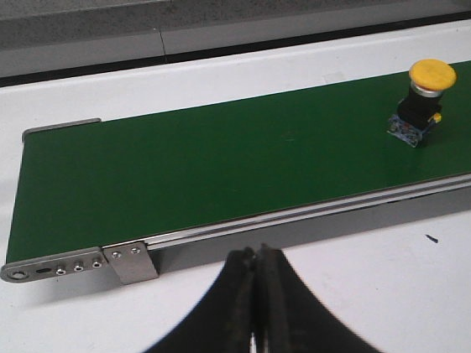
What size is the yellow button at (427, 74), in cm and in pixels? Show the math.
True span: about 3.8 cm
Edge pixels: (410, 74), (455, 74)
Span in pixels = 455 - 410 = 45 px
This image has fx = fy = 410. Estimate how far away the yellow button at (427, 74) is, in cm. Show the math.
Distance = focal length * true span / span in pixels = 410 * 3.8 / 45 = 34.6 cm
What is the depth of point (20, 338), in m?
0.368
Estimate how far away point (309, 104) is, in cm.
44.5
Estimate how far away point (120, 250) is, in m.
0.348
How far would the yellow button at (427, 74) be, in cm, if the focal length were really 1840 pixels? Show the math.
Distance = focal length * true span / span in pixels = 1840 * 3.8 / 45 = 155.4 cm
